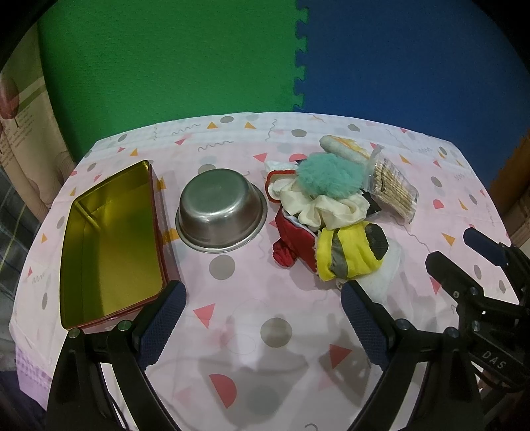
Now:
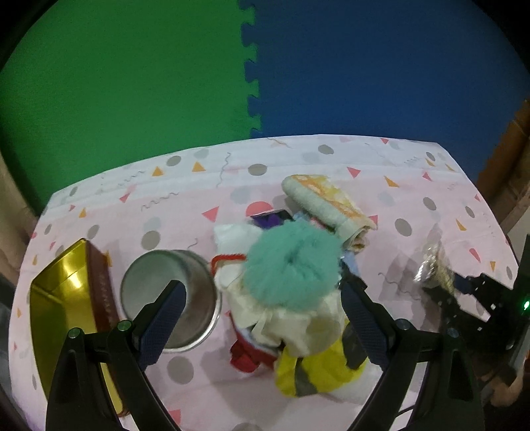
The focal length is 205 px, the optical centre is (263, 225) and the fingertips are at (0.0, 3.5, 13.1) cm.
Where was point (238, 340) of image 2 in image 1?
[280, 238]
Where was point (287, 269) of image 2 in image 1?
[331, 167]
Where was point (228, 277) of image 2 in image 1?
[280, 186]
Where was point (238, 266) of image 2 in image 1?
[289, 179]
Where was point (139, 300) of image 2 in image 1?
[201, 200]
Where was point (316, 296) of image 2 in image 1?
[349, 191]
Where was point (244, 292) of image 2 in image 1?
[295, 191]
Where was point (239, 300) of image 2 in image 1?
[291, 194]
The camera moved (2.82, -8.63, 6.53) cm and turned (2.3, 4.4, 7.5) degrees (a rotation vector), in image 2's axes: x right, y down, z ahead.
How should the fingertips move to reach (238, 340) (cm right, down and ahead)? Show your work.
Match in image 1: (280, 238)
Lens distortion: too large to triangulate
Depth ≈ 17.3 cm
Right of the camera ≈ -2.4 cm
Down from the camera ≈ 11.1 cm
From the fingertips = (right, down, depth) - fingertips = (-2.4, 11.1, 17.3) - (0.0, 3.5, 13.1) = (-2.4, 7.6, 4.2) cm
If I closed now, would that point be between the fingertips? no
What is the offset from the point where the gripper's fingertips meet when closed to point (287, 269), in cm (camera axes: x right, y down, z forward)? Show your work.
Match in image 1: (331, 167)
Lens distortion: too large to triangulate
Depth ≈ 13.8 cm
Right of the camera = (x - centre x) * depth / focal length = (287 - 263) * 13.8 / 205 = 1.6 cm
Down from the camera = (y - centre y) * depth / focal length = (269 - 225) * 13.8 / 205 = 3.0 cm
From the fingertips = (right, down, depth) - fingertips = (1.6, 3.0, 13.8) - (0.0, 3.5, 13.1) = (1.6, -0.5, 0.7) cm
If I closed now, would that point be between the fingertips? maybe
